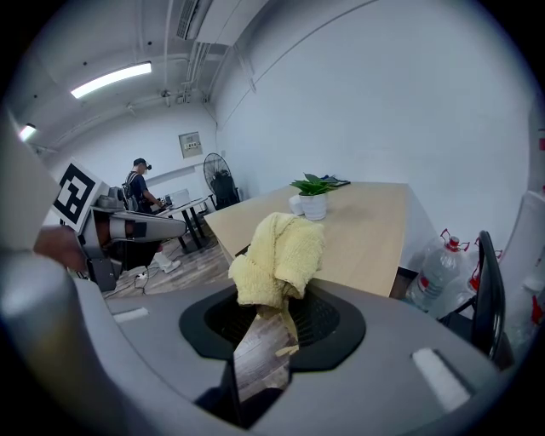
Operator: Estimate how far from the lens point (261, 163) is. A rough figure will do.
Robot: 1.8 meters
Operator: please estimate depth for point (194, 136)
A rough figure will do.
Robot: 2.4 meters
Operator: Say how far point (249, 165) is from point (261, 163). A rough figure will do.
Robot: 0.4 meters
